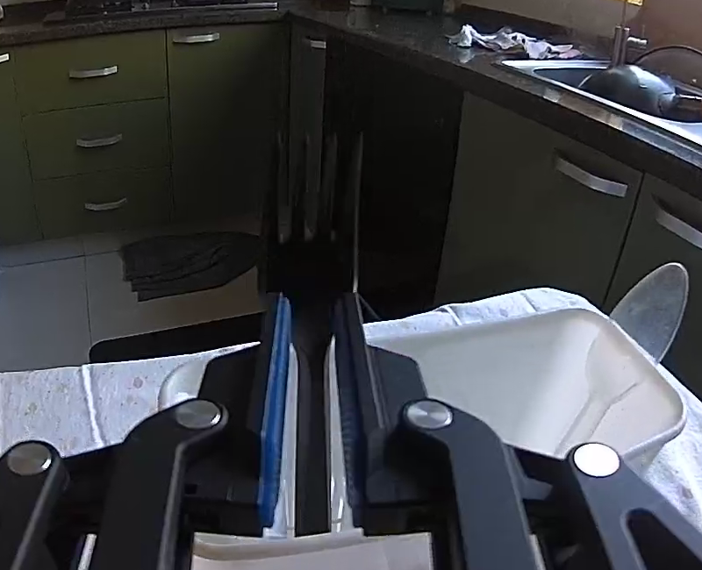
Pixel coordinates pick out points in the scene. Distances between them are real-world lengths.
distance pixel (x=132, y=475) to pixel (x=628, y=5) = 1405 mm
distance pixel (x=18, y=50) to pixel (x=460, y=18) = 1367 mm
distance pixel (x=66, y=387) to pixel (x=259, y=18) = 1490 mm
